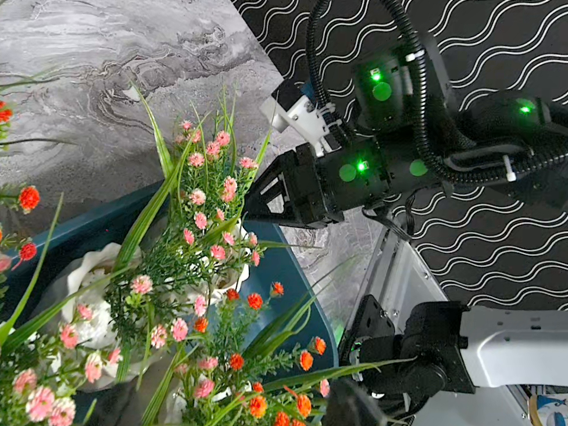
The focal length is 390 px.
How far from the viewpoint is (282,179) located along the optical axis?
35.7 cm

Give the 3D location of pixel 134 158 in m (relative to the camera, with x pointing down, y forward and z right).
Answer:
(-0.055, 0.396, -0.161)

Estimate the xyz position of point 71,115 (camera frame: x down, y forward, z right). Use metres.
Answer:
(-0.091, 0.357, -0.211)

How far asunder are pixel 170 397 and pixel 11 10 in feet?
1.207

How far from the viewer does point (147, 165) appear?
0.406m

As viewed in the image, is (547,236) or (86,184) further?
(547,236)

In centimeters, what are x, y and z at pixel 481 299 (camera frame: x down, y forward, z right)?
(14.2, 76.6, 34.9)

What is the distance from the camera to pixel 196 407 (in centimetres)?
24.7

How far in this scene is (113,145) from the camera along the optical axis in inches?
15.07

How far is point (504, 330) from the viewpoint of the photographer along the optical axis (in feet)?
1.472

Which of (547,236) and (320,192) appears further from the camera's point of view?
(547,236)

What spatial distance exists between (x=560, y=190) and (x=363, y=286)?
34.3 cm

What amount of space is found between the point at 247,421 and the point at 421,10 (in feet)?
1.794

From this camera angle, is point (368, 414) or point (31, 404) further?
point (31, 404)

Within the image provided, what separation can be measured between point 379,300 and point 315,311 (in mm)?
244

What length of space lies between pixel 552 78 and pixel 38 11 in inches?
24.56

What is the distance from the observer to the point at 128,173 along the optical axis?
15.20 inches

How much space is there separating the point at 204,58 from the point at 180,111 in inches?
4.40

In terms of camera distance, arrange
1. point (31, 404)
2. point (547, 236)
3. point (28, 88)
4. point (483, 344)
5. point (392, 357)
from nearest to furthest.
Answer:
point (31, 404) → point (28, 88) → point (483, 344) → point (392, 357) → point (547, 236)

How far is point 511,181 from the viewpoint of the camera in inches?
12.19

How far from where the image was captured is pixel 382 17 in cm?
59.4

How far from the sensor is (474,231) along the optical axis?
2.332 feet

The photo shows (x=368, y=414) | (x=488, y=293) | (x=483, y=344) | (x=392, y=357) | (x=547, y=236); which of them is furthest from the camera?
(x=488, y=293)
